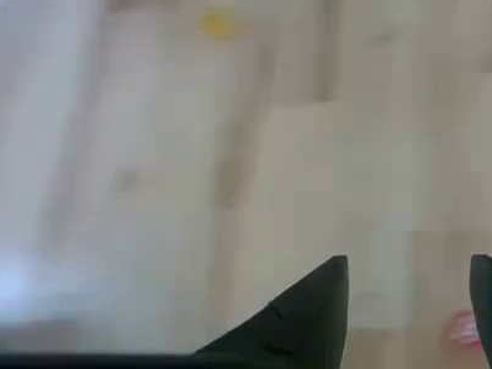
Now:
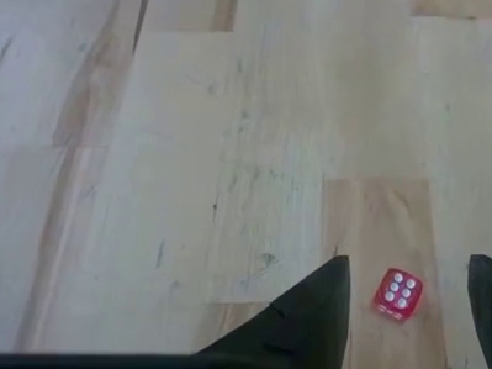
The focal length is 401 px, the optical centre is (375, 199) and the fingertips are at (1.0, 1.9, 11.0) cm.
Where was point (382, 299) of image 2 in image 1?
[453, 335]
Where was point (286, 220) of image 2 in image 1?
[379, 265]
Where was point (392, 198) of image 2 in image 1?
[462, 246]
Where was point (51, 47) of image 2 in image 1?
[204, 125]
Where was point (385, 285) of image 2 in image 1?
[455, 323]
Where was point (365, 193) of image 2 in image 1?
[440, 242]
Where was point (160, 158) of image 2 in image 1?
[286, 213]
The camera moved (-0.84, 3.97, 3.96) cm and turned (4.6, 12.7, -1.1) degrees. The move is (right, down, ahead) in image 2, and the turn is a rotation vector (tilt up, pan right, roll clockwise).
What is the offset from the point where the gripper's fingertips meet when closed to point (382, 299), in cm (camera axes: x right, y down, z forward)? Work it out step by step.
Same point in image 1: (453, 335)
Lens distortion: small
Without the rotation = (453, 335) rotated by (-4.6, -12.7, 1.1) degrees = (361, 370)
Shift in y = 370 − 299 = 71 px
Pixels from centre = 370 − 199 = 171 px
Depth = (focal length × move down − pixels from centre × move ahead) / shift = (401 × 3.97 − 171 × 3.96) / 71 = (1591.97 − 677.16) / 71 = 914.81 / 71 = 12.9 cm
Right of the camera = (x − centre x) × depth / focal length = (382 − 375) × 12.9 / 401 = 0.2 cm
Down from the camera = (y − centre y) × depth / focal length = (299 − 199) × 12.9 / 401 = 3.2 cm
Offset = (right, down, depth) − fingertips = (0.2, 3.2, 12.9) − (1.0, 1.9, 11.0) = (-0.8, 1.3, 1.9) cm
Between the fingers? no
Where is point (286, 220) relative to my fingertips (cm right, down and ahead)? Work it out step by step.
Same point in image 1: (379, 265)
Lens distortion: small
Without the rotation = (379, 265) rotated by (-4.6, -12.7, 1.1) degrees = (286, 300)
Shift in y = 300 − 220 = 80 px
Pixels from centre = 300 − 199 = 101 px
Depth = (focal length × move down − pixels from centre × move ahead) / shift = (401 × 3.97 − 101 × 3.96) / 80 = (1591.97 − 399.96) / 80 = 1192.01 / 80 = 14.9 cm
Right of the camera = (x − centre x) × depth / focal length = (286 − 375) × 14.9 / 401 = -3.3 cm
Down from the camera = (y − centre y) × depth / focal length = (220 − 199) × 14.9 / 401 = 0.8 cm
Offset = (right, down, depth) − fingertips = (-3.3, 0.8, 14.9) − (1.0, 1.9, 11.0) = (-4.3, -1.1, 3.9) cm
Between the fingers? no
